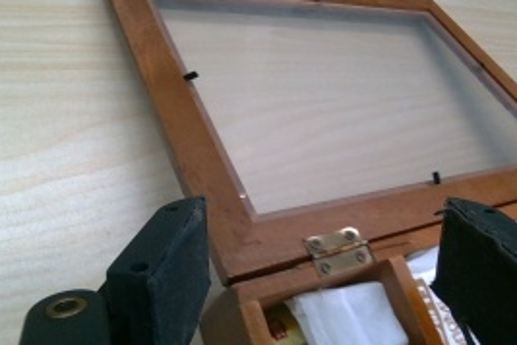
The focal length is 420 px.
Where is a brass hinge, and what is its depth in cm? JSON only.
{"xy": [339, 252], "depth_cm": 15.1}
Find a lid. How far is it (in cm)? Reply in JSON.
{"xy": [343, 113], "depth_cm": 26.2}
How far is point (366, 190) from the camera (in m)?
0.239
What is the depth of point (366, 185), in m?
0.241
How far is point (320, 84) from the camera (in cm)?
26.5
